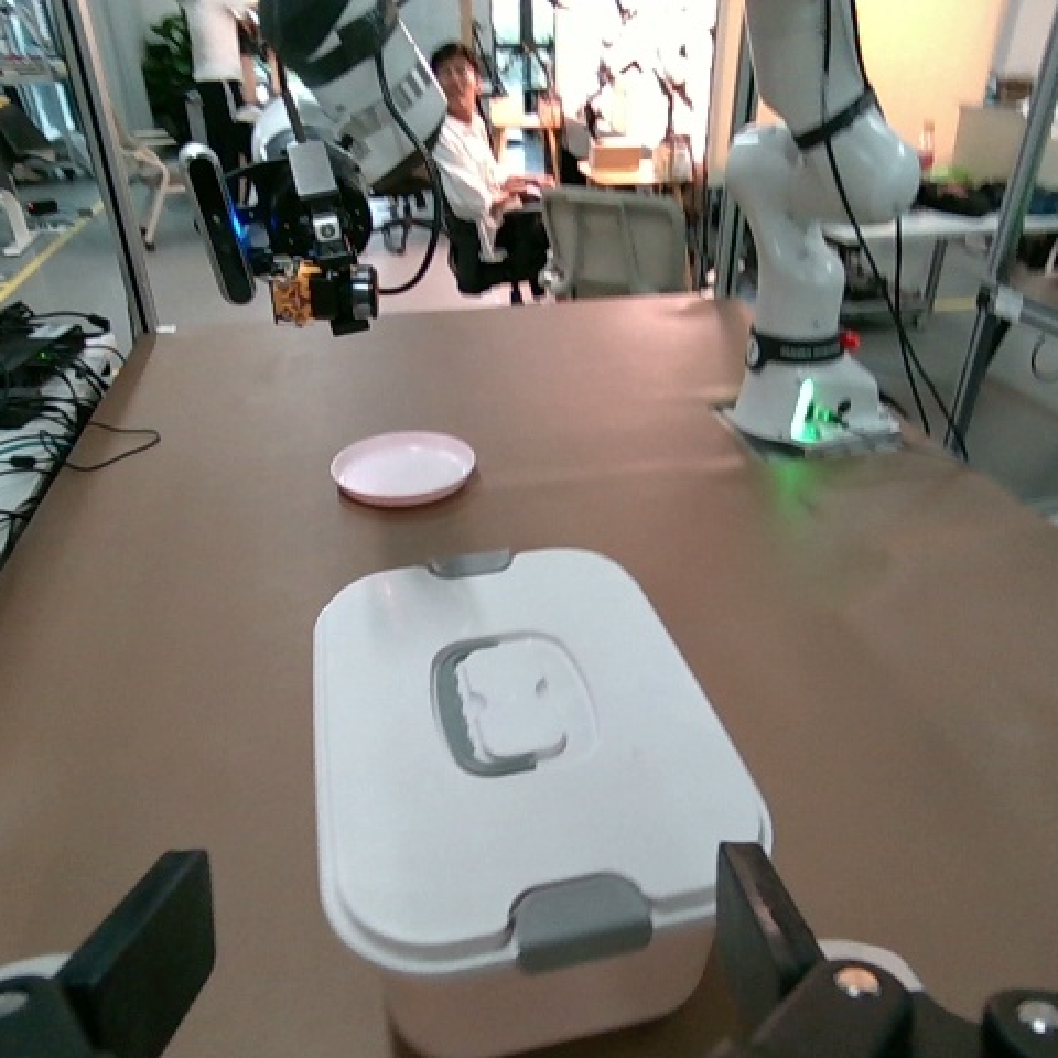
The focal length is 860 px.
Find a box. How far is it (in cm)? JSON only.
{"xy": [532, 783], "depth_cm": 47.5}
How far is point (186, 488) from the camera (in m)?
1.103
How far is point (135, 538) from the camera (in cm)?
99.5
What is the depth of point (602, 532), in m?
0.998
